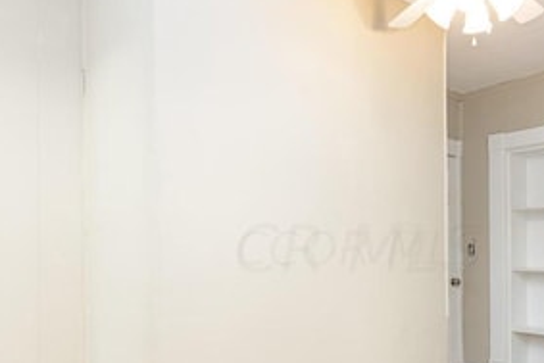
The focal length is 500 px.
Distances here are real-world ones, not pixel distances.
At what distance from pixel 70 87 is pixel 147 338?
1.16 m

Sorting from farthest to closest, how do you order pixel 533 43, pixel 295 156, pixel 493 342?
pixel 493 342 > pixel 533 43 > pixel 295 156

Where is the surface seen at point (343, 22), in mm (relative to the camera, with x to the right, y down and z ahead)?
(348, -716, 2393)

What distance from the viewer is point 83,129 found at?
92.3 inches

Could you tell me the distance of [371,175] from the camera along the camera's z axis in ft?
7.92

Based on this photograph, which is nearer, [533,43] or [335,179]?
[335,179]

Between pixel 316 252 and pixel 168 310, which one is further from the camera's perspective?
pixel 316 252

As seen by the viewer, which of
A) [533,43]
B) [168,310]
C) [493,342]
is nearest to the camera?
[168,310]

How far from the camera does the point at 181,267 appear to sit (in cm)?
178

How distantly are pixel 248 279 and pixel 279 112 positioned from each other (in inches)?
26.7

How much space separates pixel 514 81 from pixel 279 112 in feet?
8.31

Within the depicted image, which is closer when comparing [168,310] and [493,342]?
[168,310]

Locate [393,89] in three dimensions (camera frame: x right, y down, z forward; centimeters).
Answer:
(63, -46, 257)

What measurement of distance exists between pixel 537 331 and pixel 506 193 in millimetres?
1106

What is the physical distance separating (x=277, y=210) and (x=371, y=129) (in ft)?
2.35

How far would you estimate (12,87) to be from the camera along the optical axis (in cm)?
224

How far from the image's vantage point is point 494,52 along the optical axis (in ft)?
10.8

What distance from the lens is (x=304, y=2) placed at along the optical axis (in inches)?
88.6

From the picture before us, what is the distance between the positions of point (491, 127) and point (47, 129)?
3121 millimetres

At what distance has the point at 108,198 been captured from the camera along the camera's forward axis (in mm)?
2076

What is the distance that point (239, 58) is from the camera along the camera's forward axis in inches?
79.2

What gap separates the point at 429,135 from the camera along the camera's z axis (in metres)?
2.74

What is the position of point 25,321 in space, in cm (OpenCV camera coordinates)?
(-95, 57, 214)
